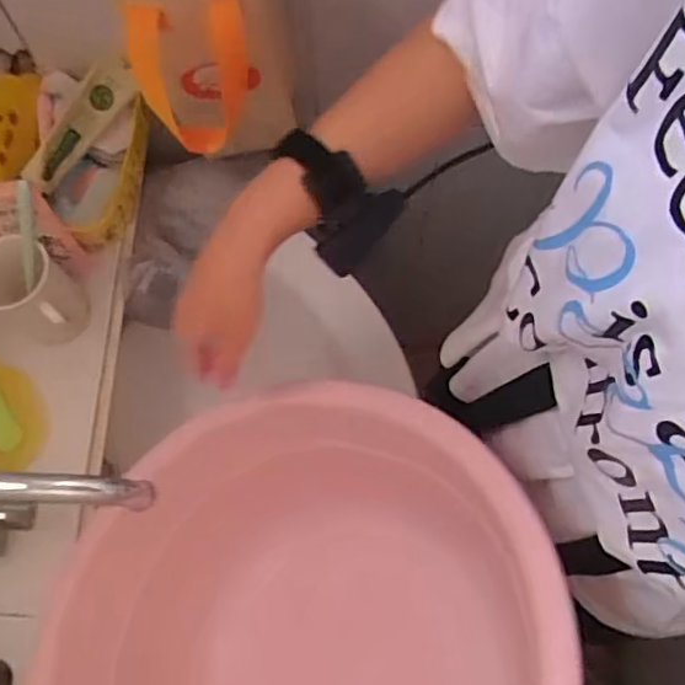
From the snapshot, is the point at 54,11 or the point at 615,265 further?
the point at 54,11

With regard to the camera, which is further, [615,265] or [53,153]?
[53,153]

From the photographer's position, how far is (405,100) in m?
0.45

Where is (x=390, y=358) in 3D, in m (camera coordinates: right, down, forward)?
(0.052, 0.017, 0.753)

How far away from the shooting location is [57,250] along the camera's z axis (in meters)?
0.68

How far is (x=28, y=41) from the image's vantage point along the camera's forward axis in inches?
27.97

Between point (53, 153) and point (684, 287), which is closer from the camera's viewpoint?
point (684, 287)

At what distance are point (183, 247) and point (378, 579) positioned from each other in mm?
407

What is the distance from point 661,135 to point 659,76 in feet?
0.08

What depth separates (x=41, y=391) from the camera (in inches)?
27.50

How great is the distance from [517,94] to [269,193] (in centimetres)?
16.5

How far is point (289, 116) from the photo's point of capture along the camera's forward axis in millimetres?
721

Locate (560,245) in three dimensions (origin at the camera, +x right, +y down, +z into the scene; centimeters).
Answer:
(11.6, -5.2, 37.3)

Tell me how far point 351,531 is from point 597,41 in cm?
48.7

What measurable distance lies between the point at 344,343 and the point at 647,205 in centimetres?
51.6

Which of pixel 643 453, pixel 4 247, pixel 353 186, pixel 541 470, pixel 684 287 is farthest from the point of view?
pixel 4 247

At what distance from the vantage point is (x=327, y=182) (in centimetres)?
44.6

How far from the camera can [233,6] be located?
0.50 meters

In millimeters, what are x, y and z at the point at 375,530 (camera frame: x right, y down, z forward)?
(32, 183, 675)

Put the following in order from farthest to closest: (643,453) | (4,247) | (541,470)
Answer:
(4,247)
(541,470)
(643,453)

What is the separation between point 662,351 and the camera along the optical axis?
1.001 feet

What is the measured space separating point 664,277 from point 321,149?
23.6 cm

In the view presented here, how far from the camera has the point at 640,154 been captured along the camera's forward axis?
1.008 ft
